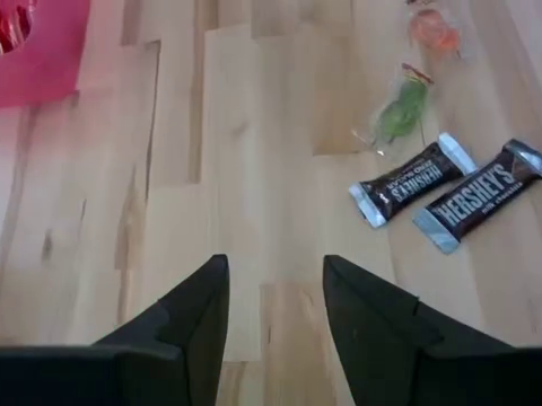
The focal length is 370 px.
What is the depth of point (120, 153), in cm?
30.9
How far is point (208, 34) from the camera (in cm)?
33.7
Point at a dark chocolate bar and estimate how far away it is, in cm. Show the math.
Location: (462, 209)
Opposite edges: (429, 237), (538, 151)
Apparent size = sqrt((538 - 429)^2 + (237 - 151)^2) = 139 px
Real size ≈ 8.8 cm
Distance from the camera = focal length * real size / apparent size = 370 * 8.8 / 139 = 23.4 cm
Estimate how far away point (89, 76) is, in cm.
34.8
